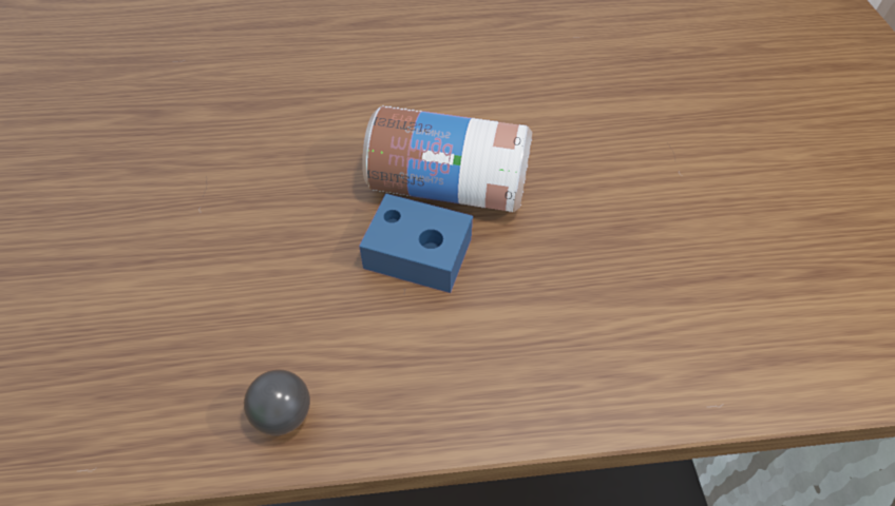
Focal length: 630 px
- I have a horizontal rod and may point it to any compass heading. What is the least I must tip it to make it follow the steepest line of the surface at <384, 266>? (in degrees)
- 90 deg
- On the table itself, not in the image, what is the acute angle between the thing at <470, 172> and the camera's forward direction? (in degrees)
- 79 deg
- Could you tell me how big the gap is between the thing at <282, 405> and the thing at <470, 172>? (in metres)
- 0.160 m
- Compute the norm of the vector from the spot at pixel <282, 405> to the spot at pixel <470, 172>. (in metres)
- 0.207 m
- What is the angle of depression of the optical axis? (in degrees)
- 54 deg
